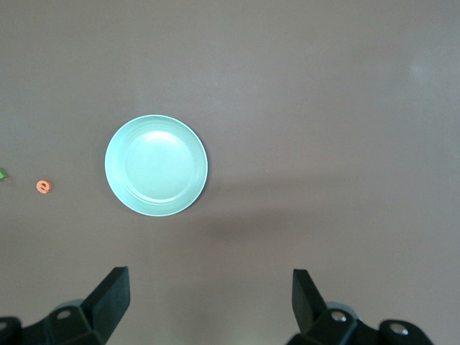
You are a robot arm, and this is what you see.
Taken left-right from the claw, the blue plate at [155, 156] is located 0.14 m left.
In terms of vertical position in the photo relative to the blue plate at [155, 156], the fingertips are further down.
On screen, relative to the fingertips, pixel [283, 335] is lower.
